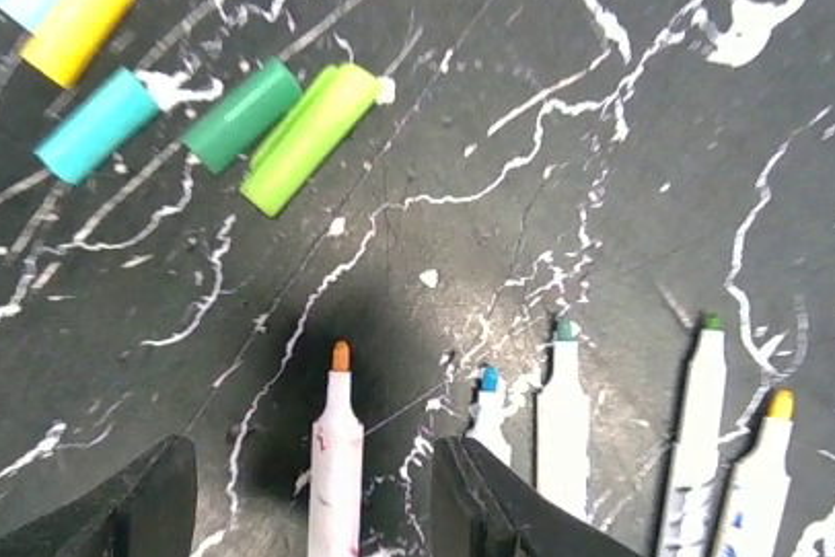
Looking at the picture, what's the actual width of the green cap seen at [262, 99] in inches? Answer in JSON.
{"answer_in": 0.5}
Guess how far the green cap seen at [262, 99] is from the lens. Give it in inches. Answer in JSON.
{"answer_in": 7.6}
